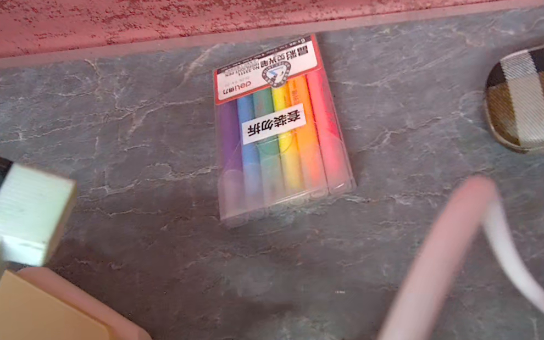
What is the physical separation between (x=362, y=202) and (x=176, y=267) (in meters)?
0.14

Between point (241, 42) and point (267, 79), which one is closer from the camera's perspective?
point (267, 79)

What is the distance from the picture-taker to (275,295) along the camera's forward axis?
24.2 cm

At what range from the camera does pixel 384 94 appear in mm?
278

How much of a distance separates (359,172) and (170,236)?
0.484 ft

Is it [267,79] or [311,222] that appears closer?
[311,222]

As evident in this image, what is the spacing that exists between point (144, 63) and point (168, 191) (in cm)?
15.3

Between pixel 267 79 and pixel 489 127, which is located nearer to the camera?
pixel 489 127

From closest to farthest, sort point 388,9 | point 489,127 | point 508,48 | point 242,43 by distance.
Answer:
point 489,127 → point 508,48 → point 388,9 → point 242,43

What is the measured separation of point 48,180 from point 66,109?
0.973 ft

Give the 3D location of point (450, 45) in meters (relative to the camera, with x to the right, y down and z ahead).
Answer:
(0.142, -0.092, 0.275)

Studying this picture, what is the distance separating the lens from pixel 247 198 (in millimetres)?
265

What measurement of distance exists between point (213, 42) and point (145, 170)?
0.14 metres

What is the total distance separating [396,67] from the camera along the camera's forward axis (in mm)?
285

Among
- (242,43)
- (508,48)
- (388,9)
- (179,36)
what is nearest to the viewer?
(508,48)

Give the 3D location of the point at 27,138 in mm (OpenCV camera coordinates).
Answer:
(-242, -30, 408)

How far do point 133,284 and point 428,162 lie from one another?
0.22m

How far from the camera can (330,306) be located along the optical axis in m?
0.23

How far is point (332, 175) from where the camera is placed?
24.9 centimetres

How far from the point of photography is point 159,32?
0.43 m

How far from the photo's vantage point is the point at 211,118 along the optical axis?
332 millimetres

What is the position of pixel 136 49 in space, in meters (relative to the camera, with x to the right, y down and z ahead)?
(-0.141, -0.120, 0.413)

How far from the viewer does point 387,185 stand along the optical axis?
0.24 metres
